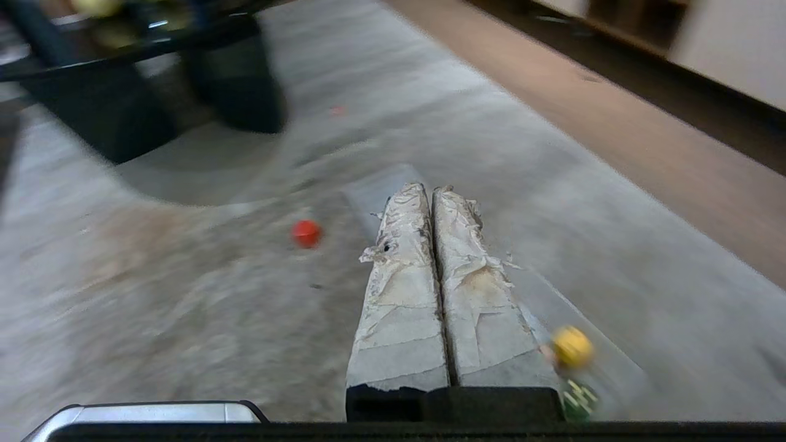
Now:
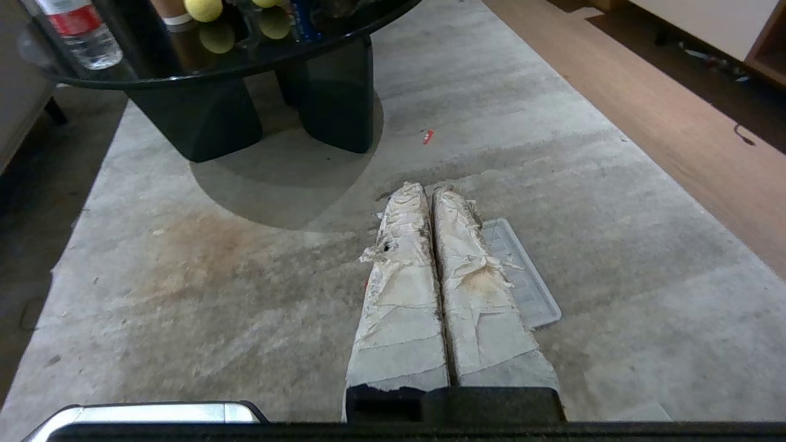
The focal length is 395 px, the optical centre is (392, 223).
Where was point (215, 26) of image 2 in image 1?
[111, 25]
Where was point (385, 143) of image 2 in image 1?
[297, 122]
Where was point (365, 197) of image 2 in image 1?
[284, 168]
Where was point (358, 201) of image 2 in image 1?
[278, 172]
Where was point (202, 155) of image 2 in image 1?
[123, 155]
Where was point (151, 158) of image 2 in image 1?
[66, 167]
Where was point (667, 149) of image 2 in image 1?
[532, 93]
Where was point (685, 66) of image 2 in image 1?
[543, 28]
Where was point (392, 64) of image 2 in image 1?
[294, 56]
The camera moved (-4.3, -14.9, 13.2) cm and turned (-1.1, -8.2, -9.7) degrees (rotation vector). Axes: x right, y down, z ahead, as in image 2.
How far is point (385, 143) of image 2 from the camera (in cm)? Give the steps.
Same point in image 1: (297, 122)
Lens distortion: small
Without the rotation = (297, 122) rotated by (1.1, 8.2, 9.7) degrees = (373, 106)
Shift in y = 106 - 143 = -37 px
Pixels from centre = 106 - 223 = -117 px
Depth = (focal length · move down - pixels from centre · move ahead) / shift = (395 · (-14.9) - (-117) · 13.2) / (-37) = (-5885.5 - (-1544.4)) / (-37) = -4341.1 / (-37) = 117.3 cm
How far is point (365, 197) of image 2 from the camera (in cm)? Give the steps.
Same point in image 1: (284, 168)
Lens distortion: small
Without the rotation = (284, 168) rotated by (1.1, 8.2, 9.7) degrees = (353, 149)
Shift in y = 149 - 197 = -48 px
Pixels from centre = 149 - 223 = -74 px
Depth = (focal length · move down - pixels from centre · move ahead) / shift = (395 · (-14.9) - (-74) · 13.2) / (-48) = (-5885.5 - (-976.8)) / (-48) = -4908.7 / (-48) = 102.3 cm
